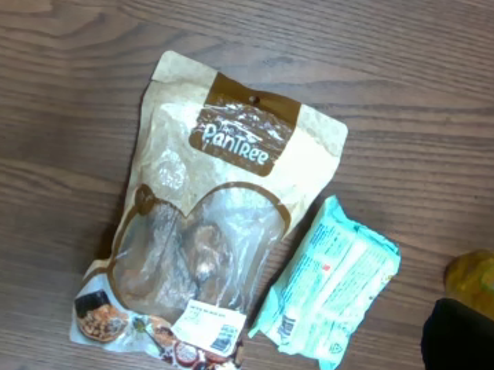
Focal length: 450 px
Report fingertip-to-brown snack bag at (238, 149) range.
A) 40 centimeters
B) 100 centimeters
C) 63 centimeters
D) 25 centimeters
D) 25 centimeters

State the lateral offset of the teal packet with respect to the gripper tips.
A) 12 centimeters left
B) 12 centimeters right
B) 12 centimeters right

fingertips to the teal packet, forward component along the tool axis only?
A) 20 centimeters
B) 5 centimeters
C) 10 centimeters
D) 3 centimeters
A) 20 centimeters

